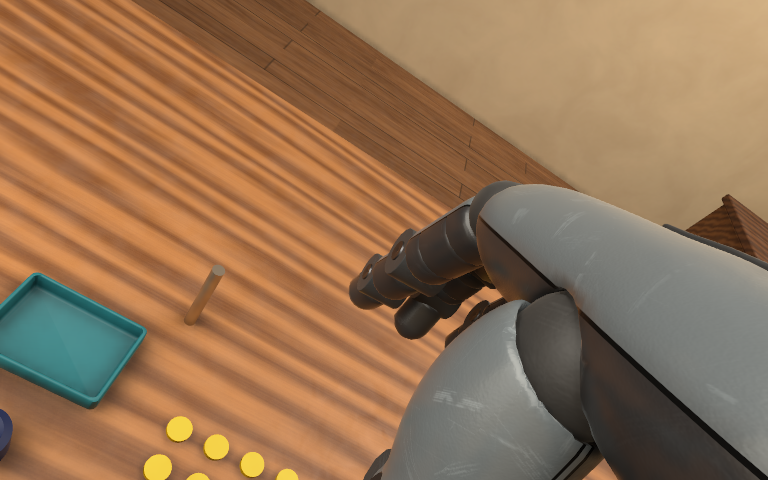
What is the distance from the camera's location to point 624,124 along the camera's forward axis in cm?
324.1

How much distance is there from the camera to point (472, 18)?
303.9cm

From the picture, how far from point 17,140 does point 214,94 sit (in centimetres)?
37.0

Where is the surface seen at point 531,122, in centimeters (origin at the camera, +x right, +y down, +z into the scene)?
(92.8, -73.9, 336.2)

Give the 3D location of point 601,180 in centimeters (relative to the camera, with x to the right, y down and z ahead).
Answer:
(143.1, -39.1, 351.5)

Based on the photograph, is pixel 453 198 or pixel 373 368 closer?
pixel 373 368

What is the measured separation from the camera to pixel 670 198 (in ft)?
11.449

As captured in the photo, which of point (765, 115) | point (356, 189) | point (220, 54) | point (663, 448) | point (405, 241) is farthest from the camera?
point (765, 115)

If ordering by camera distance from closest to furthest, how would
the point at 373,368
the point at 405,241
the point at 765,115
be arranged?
the point at 405,241 < the point at 373,368 < the point at 765,115

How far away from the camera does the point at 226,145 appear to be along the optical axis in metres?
0.983

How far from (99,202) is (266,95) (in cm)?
46.6

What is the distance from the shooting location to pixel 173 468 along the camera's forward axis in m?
0.624

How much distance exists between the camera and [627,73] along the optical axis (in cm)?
304.7

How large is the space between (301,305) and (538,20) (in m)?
2.683

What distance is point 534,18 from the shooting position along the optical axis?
2.967 m

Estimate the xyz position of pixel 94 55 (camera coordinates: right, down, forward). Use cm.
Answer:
(-51.1, -32.6, 94.4)

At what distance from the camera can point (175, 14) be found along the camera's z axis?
2439mm

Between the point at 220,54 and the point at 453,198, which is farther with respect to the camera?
the point at 453,198

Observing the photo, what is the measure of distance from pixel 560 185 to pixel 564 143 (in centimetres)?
27.7

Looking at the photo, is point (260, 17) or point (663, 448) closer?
point (663, 448)

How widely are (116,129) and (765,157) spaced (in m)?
3.575

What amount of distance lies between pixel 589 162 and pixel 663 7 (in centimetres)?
98.0

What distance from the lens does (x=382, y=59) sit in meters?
3.244
